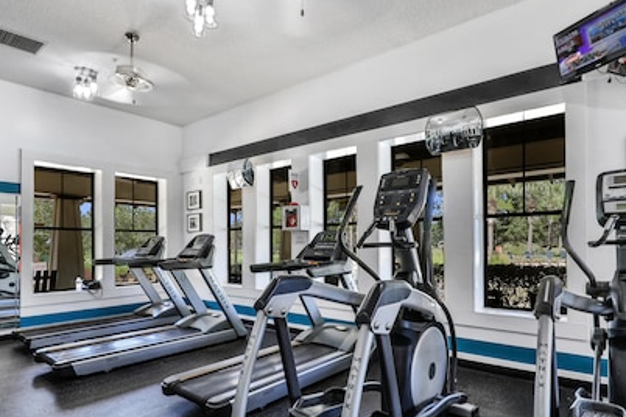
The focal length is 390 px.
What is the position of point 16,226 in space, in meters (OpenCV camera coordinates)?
(-3.95, 0.28, 5.52)

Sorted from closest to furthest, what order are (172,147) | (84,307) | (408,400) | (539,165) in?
(408,400) < (539,165) < (84,307) < (172,147)

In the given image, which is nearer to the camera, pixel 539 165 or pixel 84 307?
pixel 539 165

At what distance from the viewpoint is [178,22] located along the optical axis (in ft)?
13.4

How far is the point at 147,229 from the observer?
696 cm

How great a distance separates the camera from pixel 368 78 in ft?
15.6

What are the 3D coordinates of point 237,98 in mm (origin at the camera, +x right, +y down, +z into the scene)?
(-1099, -1597, 6124)

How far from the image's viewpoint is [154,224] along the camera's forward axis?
23.2ft

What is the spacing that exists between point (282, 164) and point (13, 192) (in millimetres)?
3602

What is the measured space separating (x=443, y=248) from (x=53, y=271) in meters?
5.44

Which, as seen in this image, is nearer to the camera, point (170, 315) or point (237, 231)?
point (170, 315)

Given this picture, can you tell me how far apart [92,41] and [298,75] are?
2.28 metres

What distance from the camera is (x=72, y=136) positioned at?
6122 millimetres

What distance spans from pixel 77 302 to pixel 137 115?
312cm

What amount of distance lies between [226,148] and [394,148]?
2.93 m

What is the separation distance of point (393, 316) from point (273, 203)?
447 centimetres

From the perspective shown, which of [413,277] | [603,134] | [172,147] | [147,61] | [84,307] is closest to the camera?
[413,277]

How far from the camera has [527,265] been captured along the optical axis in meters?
3.79

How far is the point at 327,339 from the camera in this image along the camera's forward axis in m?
3.91

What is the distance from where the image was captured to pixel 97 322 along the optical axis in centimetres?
538

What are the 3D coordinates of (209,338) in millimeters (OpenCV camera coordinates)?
(-1200, 1548, 4585)

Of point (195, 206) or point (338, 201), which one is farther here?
point (195, 206)

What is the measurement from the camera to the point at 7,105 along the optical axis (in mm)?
5564
